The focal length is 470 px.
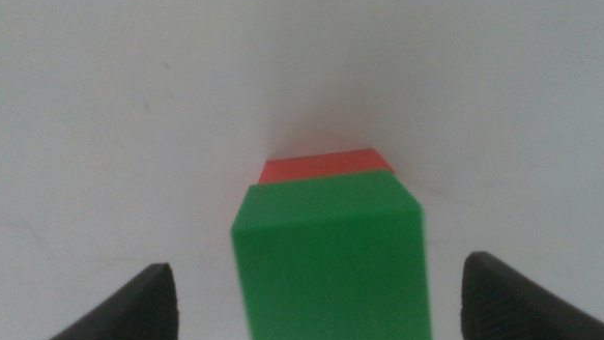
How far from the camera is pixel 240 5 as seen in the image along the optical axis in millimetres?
188

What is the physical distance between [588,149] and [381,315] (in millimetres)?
138

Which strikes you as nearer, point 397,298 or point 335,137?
point 397,298

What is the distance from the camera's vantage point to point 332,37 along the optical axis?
0.192 meters

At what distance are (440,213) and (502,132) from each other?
0.044m

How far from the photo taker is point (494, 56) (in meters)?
0.194

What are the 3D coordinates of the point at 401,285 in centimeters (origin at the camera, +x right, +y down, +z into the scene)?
(2.7, 3.1, 12.7)

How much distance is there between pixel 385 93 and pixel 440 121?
0.027 meters

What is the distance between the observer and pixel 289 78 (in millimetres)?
195

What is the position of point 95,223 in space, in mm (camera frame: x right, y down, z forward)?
(-89, 23, 205)

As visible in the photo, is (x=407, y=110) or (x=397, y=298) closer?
(x=397, y=298)

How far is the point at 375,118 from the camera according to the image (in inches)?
7.84

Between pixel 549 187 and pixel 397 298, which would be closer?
pixel 397 298

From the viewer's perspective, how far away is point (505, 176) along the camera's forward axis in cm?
20.5

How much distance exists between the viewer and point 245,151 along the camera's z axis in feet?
0.657

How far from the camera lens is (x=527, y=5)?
0.190 m

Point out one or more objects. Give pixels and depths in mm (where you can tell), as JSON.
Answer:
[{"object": "green cube", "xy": [334, 268], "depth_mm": 123}, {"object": "red cube", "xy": [324, 167]}]

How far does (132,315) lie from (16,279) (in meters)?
0.149
